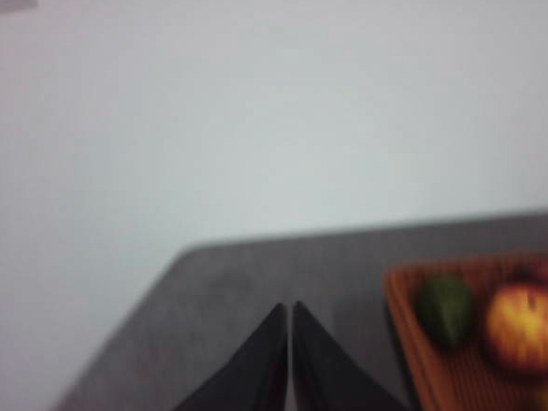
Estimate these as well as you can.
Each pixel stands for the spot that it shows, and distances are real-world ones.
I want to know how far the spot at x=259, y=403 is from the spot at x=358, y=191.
about 26.9 inches
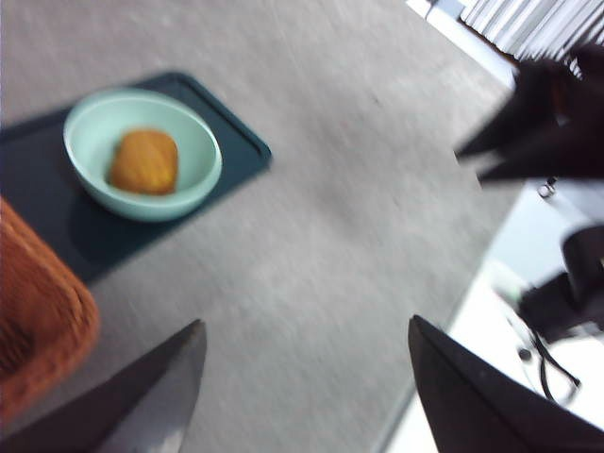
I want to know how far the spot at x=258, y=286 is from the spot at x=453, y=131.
about 18.1 inches
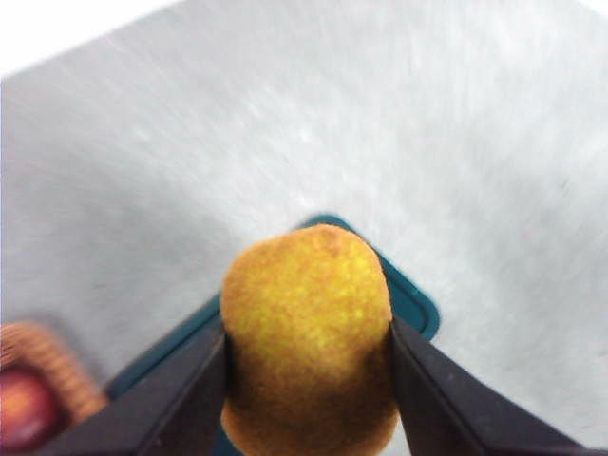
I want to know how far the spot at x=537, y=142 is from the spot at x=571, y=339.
about 9.8 inches
